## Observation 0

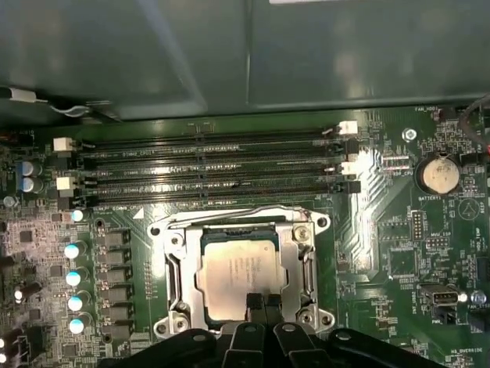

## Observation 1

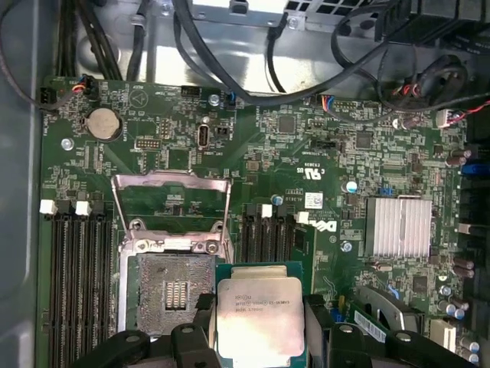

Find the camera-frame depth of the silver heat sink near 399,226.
215 millimetres

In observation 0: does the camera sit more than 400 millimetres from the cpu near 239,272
No

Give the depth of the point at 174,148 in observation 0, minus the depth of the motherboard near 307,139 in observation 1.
-43 millimetres

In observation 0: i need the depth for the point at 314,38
93 millimetres

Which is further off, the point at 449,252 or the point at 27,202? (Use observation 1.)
The point at 449,252

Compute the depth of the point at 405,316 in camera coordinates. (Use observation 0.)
175 millimetres

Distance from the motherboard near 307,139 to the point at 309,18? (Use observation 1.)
94 millimetres

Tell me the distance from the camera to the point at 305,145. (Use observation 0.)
172 millimetres

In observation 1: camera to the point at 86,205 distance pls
183 millimetres

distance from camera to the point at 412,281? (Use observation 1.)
229 millimetres

